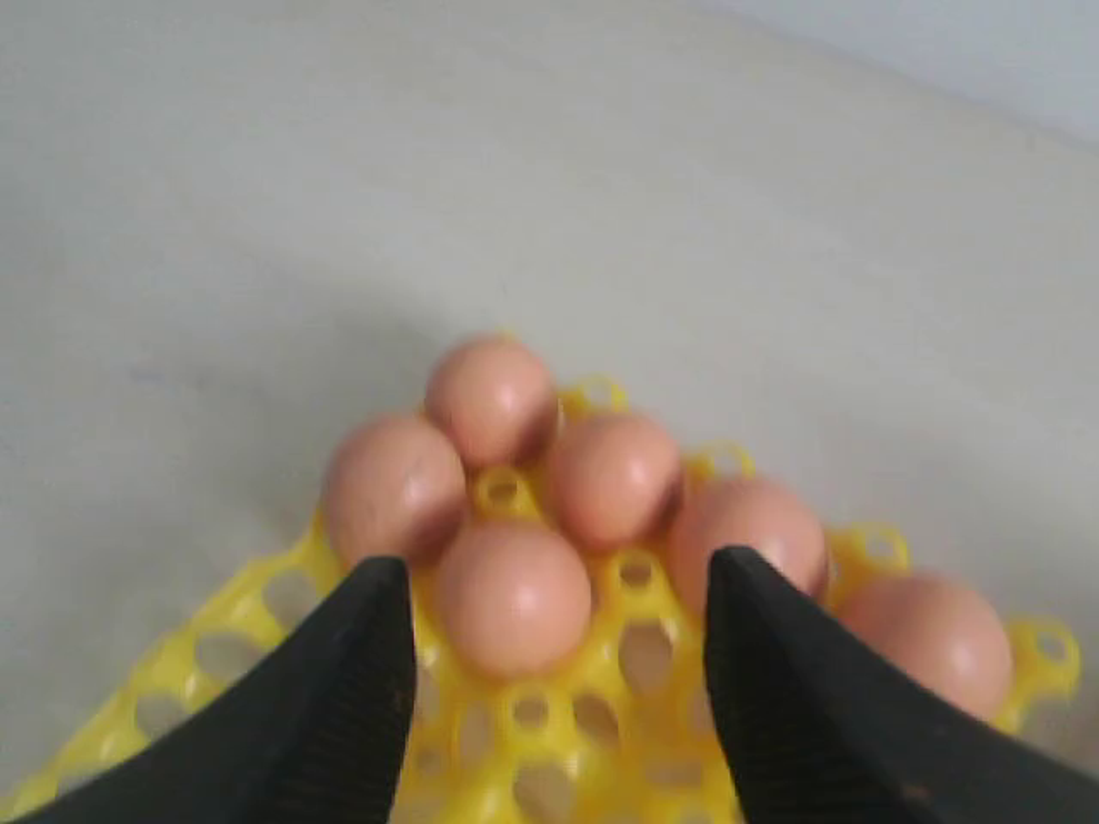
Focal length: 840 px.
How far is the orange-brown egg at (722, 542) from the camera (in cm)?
22.1
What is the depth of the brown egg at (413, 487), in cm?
22.6
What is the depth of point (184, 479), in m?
0.316
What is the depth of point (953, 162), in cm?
38.9
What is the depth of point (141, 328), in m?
0.361
